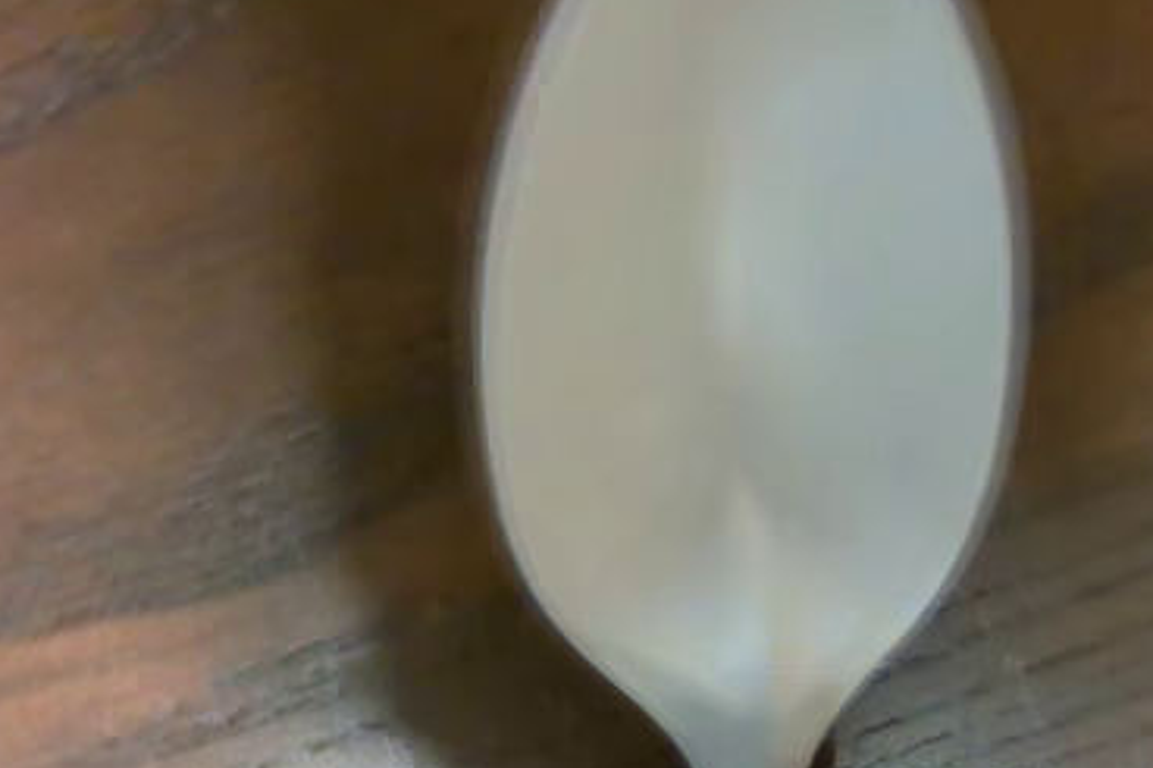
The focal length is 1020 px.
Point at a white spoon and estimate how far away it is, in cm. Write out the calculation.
Location: (750, 293)
Edges: (499, 498), (985, 498)
Span in the image = 985 - 499 = 486 px
True span ≈ 4.1 cm
Distance from the camera = focal length * true span / span in the image = 1020 * 4.1 / 486 = 8.6 cm
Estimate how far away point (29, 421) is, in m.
0.084
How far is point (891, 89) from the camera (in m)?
0.076
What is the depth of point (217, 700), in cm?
9.3
